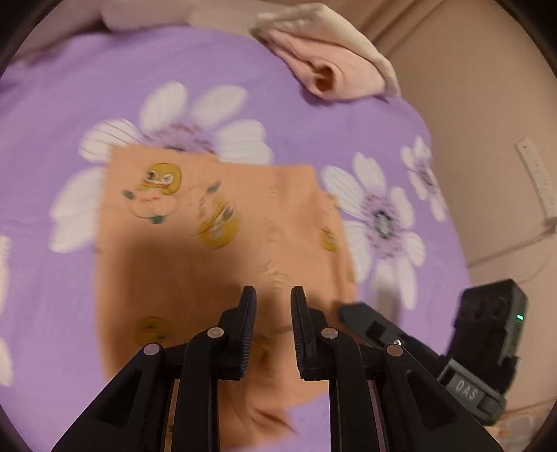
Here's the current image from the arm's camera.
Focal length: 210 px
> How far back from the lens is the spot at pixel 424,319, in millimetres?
256 millimetres
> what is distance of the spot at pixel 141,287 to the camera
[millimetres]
131 millimetres
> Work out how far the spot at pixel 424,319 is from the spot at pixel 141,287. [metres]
0.360 metres
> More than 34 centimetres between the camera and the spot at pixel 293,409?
no
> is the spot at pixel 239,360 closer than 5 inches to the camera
yes
